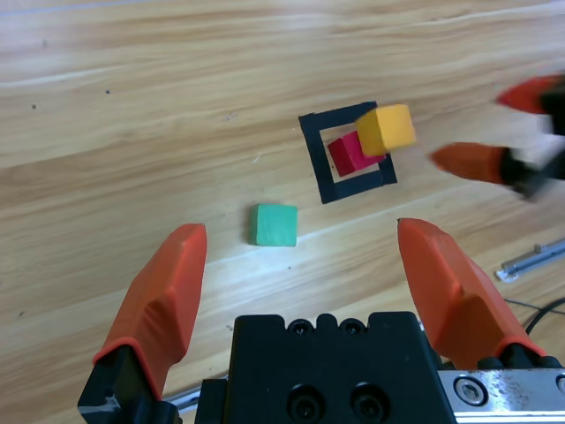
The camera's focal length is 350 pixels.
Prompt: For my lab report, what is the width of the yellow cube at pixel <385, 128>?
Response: roughly 0.052 m

